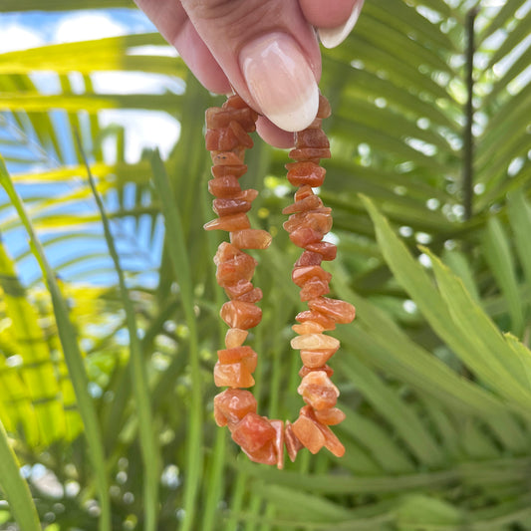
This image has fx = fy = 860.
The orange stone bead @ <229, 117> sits 165 mm from the camera.
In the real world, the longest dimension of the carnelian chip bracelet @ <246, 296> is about 72 mm.
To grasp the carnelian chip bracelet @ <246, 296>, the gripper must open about 24 mm.
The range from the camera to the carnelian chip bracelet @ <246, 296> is 167 mm.
